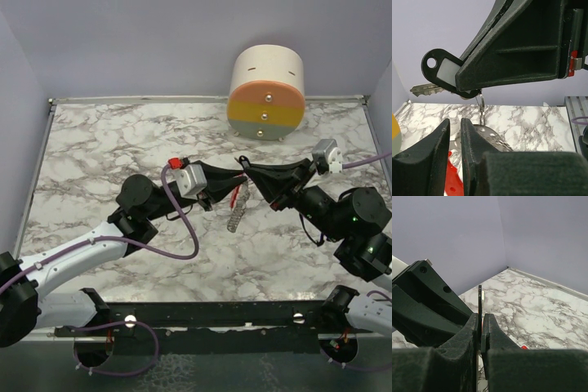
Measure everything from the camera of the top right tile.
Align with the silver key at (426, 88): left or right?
Left
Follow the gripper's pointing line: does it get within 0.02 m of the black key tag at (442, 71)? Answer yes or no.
No
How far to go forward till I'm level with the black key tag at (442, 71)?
Approx. 1.1 cm
